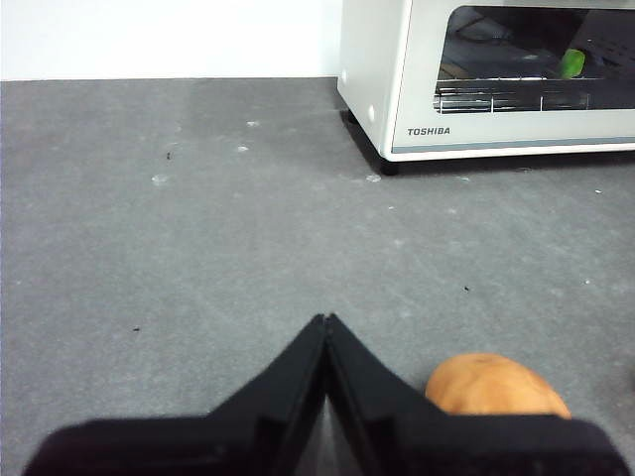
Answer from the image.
Find the depth of the vegetable at 491,385. Report lengths in centimetres. Digits only.
Answer: 18.6
Find the depth of the oven at 377,59. Report lengths in centimetres. Digits only.
Answer: 41.7
Find the depth of the point at 370,162. Report lengths in centimetres. Digits only.
Answer: 48.0
Find the depth of the eggplant at 572,63. Report lengths in centimetres. Digits only.
Answer: 41.0
Find the depth of the point at 613,123. Report lengths in centimetres. Digits only.
Answer: 45.1
